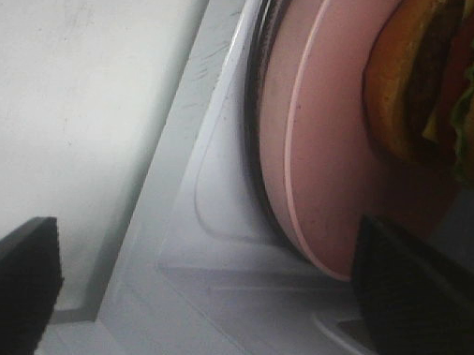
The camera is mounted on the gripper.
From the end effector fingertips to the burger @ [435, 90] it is 6.6 inches.
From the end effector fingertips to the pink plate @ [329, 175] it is 6.2 inches.
